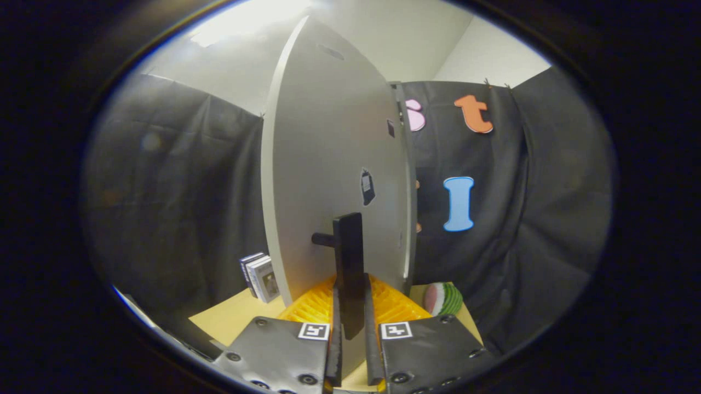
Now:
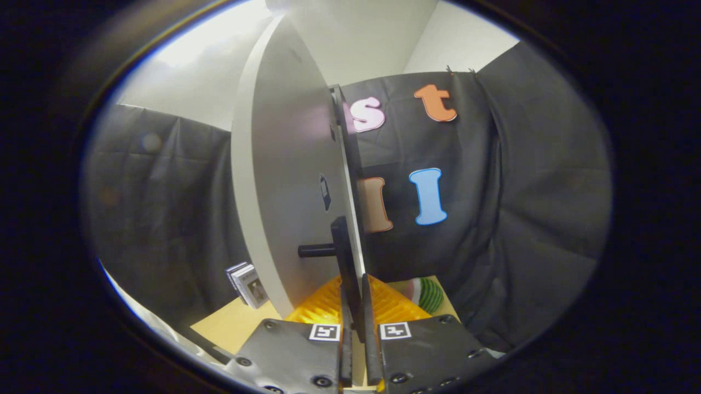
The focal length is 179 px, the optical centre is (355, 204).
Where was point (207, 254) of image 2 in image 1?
[221, 240]
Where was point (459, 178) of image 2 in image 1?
[489, 189]
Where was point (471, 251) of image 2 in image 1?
[489, 262]
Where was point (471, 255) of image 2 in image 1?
[488, 265]
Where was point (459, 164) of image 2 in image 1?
[490, 176]
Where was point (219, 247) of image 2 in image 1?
[235, 234]
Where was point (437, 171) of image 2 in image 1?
[470, 180]
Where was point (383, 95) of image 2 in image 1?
[424, 99]
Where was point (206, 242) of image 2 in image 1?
[221, 228]
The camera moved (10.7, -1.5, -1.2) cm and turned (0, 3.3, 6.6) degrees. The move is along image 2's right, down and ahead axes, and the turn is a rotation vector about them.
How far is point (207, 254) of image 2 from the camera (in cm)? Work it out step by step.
In image 1: (221, 240)
Lens distortion: too large to triangulate
Depth by eye ≈ 72.4 cm
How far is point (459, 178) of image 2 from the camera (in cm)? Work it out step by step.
In image 1: (489, 189)
Lens distortion: too large to triangulate
Depth by eye ≈ 76.3 cm
